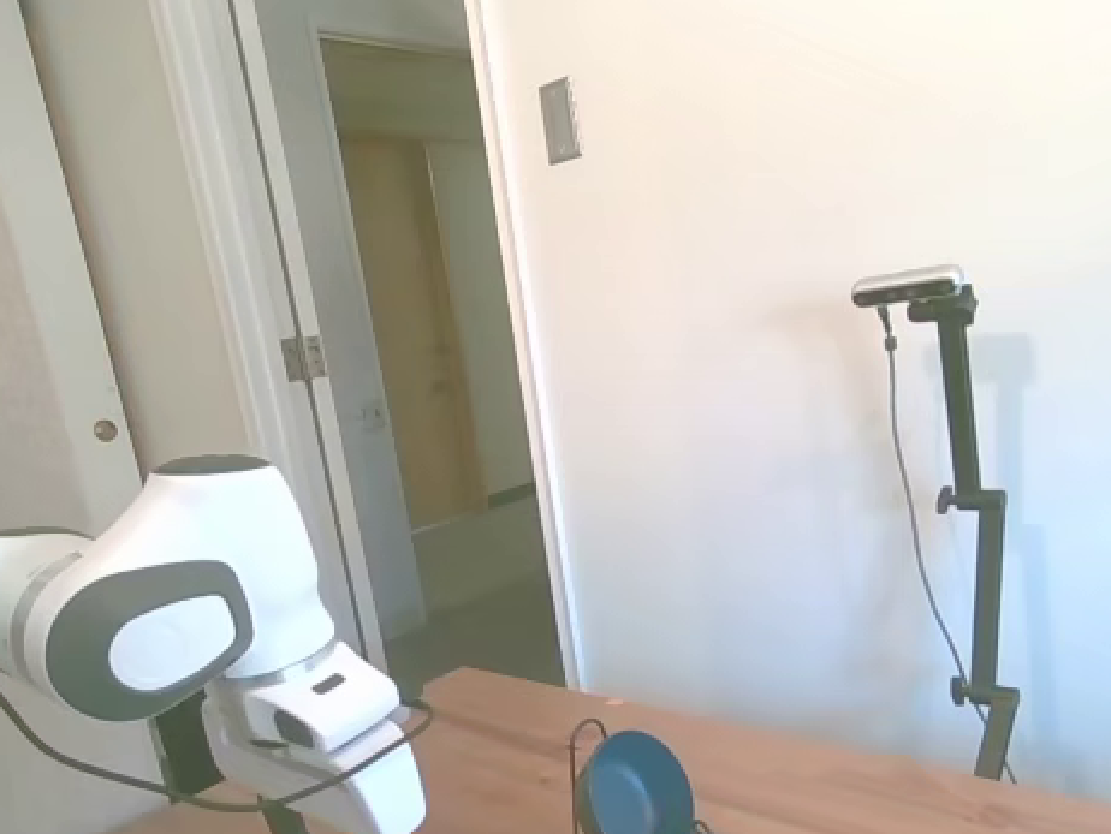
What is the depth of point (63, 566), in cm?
53.2
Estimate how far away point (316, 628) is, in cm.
61.4
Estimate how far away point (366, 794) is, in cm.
59.0
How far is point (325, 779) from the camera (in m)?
0.623
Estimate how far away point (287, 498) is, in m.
0.592
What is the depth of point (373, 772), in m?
0.593
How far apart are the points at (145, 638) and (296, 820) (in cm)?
25.3
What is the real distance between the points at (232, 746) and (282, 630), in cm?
14.8
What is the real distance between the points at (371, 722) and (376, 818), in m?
0.060
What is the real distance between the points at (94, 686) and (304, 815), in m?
0.252
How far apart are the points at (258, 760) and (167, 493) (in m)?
0.217
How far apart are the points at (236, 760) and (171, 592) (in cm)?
21.8
